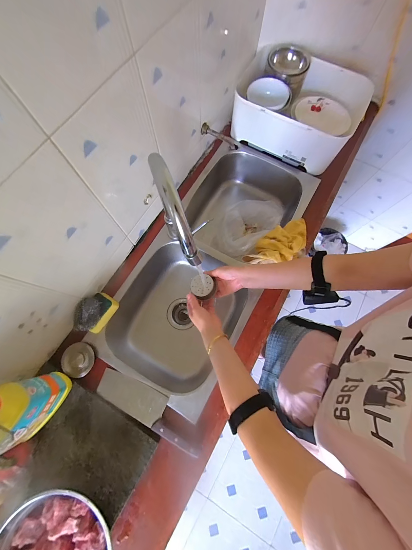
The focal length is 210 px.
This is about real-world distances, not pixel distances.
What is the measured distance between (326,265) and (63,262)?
0.54 m

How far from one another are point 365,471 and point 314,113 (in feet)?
2.94

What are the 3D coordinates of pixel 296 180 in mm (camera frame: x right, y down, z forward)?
(304, -318, 696)

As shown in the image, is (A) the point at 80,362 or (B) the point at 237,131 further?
(B) the point at 237,131

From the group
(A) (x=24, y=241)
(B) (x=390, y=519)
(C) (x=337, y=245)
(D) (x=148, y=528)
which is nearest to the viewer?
(B) (x=390, y=519)

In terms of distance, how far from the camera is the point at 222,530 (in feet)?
3.38

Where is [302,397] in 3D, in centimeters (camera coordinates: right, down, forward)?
(18.5, 23.4, 39.5)

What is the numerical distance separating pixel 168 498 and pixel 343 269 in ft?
2.08

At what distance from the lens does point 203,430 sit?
497 mm

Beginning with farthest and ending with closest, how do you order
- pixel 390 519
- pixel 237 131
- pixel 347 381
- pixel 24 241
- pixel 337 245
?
1. pixel 337 245
2. pixel 237 131
3. pixel 24 241
4. pixel 347 381
5. pixel 390 519

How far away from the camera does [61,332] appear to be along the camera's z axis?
0.53m

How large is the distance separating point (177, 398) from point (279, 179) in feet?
2.51

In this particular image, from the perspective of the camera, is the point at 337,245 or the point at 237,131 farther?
the point at 337,245

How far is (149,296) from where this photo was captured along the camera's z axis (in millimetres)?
718

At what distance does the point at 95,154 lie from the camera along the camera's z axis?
0.36 metres

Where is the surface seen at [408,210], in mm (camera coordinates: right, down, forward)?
(1029, -329, 1046)

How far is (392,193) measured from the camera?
101.9 centimetres

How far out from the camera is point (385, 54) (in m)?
0.71

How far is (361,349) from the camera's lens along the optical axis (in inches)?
11.17

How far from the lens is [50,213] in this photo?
1.121ft

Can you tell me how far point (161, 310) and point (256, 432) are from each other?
49.5 cm

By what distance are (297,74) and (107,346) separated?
0.98 metres

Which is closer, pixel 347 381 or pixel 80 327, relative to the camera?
pixel 347 381
